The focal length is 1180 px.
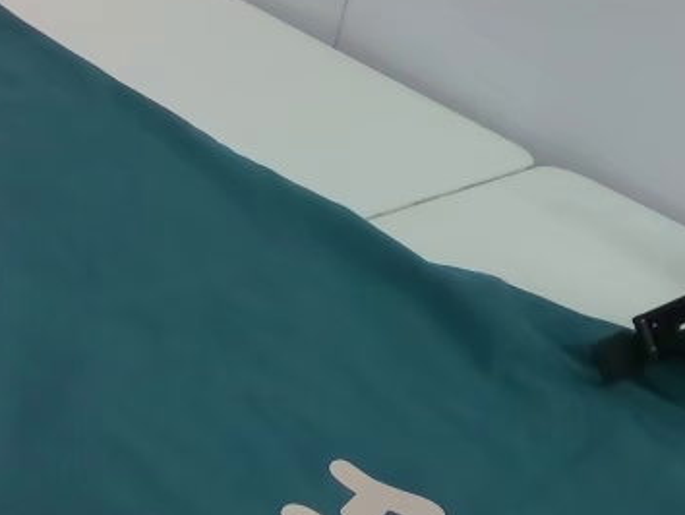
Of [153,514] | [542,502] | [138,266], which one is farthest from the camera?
[138,266]

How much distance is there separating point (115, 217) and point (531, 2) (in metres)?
0.399

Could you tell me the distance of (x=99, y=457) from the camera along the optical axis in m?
0.392

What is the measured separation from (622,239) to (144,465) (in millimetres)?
427

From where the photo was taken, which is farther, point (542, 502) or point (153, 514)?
point (542, 502)

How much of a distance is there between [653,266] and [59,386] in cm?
41.2

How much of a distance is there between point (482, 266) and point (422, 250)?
3.4 centimetres

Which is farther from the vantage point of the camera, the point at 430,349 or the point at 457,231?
the point at 457,231

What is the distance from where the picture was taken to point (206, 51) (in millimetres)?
822

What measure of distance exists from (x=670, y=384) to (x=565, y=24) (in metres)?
0.346

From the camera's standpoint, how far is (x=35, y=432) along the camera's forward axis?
394 millimetres

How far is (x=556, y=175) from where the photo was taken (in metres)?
0.814

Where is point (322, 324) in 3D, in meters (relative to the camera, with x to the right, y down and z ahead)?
(-0.009, 0.030, 0.521)

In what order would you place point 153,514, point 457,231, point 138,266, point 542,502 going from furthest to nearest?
point 457,231 → point 138,266 → point 542,502 → point 153,514

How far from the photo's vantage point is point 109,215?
1.819 feet

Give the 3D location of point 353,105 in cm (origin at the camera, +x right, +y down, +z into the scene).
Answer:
(0.7, -10.4, 81.6)

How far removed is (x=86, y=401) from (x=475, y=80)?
20.64 inches

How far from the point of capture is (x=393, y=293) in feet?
1.863

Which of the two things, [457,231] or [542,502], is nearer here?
[542,502]

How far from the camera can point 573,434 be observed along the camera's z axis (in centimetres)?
49.5

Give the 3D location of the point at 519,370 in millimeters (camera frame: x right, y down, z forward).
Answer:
(80, 51, 532)

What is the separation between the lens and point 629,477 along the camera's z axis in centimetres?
47.9

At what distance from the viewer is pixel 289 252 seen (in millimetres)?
575
